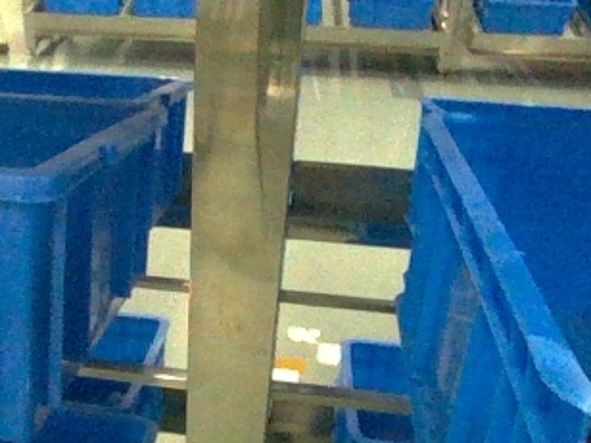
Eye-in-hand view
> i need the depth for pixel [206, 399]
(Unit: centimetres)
35.4
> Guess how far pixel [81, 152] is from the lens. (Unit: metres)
0.463
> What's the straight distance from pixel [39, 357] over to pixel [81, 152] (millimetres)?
127
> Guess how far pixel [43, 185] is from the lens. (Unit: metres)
0.398
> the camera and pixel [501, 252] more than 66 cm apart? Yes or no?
No
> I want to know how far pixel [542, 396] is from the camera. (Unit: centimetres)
27.4
